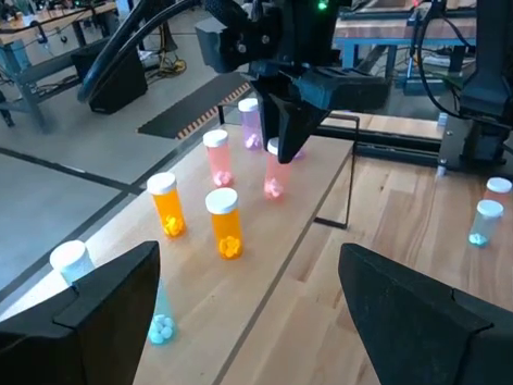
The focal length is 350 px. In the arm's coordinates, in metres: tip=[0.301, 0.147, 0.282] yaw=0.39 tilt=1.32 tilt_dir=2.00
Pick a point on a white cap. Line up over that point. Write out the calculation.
White cap: at (221, 199)
Spot straight below the gripper: below the picture
Error right in the picture ≈ -0.026 m
Error up in the picture ≈ 0.155 m
Picture right, in the arm's axes = (cos(yaw), sin(yaw)) = (cos(0.39), sin(0.39)) = (0.925, 0.380)
Picture up, in the arm's axes = (-sin(yaw), cos(yaw)) = (-0.380, 0.925)
Move = error right · picture right + error up · picture up = -0.026 · (0.925, 0.380) + 0.155 · (-0.380, 0.925) = (-0.083, 0.133) m
New position = tip + move = (0.301, 0.147) + (-0.083, 0.133) = (0.218, 0.280) m
Length of the move = √((-0.083)² + 0.133²) = 0.157 m
Lined up already (within 0.02 m)? 0.157 ≥ 0.02, so no
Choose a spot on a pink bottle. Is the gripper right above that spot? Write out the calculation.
Pink bottle: at (216, 136)
Spot straight below the gripper: below the picture
Error right in the picture ≈ -0.033 m
Error up in the picture ≈ 0.275 m
Picture right, in the arm's axes = (cos(yaw), sin(yaw)) = (cos(0.39), sin(0.39)) = (0.925, 0.380)
Picture up, in the arm's axes = (-sin(yaw), cos(yaw)) = (-0.380, 0.925)
Move = error right · picture right + error up · picture up = -0.033 · (0.925, 0.380) + 0.275 · (-0.380, 0.925) = (-0.135, 0.242) m
New position = tip + move = (0.301, 0.147) + (-0.135, 0.242) = (0.166, 0.389) m
Length of the move = √((-0.135)² + 0.242²) = 0.277 m
Lined up (within 0.02 m)? 0.277 ≥ 0.02, so no
